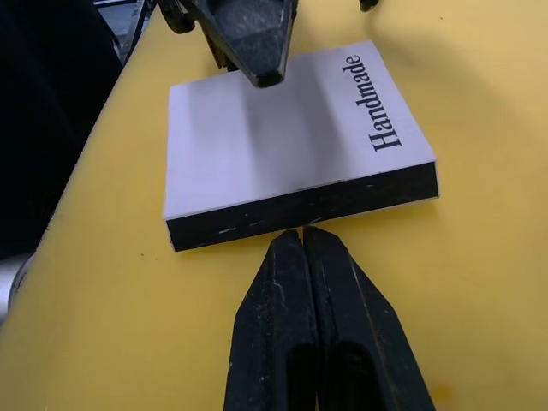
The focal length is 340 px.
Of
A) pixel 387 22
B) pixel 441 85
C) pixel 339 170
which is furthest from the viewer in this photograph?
pixel 387 22

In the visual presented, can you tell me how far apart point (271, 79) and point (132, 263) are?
3.12 inches

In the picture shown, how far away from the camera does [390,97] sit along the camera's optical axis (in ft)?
0.395

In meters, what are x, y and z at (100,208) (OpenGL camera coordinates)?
(-0.069, -0.002, -0.132)

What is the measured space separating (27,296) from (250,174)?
3.37 inches

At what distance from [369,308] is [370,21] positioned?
19.5 centimetres

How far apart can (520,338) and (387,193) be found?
0.051m

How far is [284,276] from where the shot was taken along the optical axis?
7.1 cm

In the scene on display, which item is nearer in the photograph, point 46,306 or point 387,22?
point 46,306

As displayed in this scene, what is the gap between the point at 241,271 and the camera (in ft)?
0.353

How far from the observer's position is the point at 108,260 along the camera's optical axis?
0.116 m

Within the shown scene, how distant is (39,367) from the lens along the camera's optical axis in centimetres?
9.6

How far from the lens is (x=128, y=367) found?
0.093 m

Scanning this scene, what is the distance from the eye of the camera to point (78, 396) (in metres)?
0.090

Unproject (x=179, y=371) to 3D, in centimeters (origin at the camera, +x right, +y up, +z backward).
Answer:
(-2.6, -4.6, -9.0)

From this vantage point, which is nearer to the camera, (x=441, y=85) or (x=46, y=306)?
(x=46, y=306)

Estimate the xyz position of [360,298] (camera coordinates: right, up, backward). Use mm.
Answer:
(17, -19, -66)

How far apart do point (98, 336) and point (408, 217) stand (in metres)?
0.105

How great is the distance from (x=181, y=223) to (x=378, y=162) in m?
0.064

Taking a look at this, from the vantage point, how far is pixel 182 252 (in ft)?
0.377

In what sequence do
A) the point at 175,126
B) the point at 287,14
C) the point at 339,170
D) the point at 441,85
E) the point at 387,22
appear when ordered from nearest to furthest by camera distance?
the point at 287,14 → the point at 339,170 → the point at 175,126 → the point at 441,85 → the point at 387,22

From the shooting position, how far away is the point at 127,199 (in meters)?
0.134

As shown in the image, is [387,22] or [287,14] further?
[387,22]
